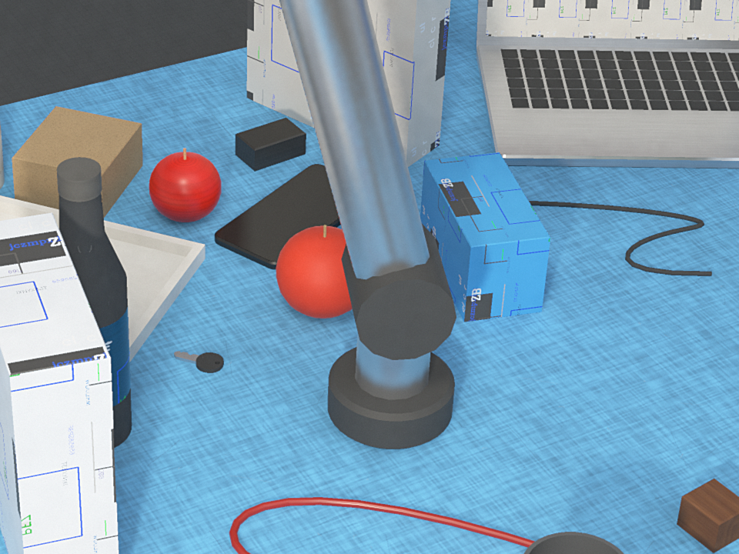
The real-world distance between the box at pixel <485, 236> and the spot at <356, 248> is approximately 0.21 meters.
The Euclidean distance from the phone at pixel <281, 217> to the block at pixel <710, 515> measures 0.50 meters.
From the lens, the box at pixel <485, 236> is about 1.58 meters away.
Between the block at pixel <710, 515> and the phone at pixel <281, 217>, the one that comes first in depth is the block.
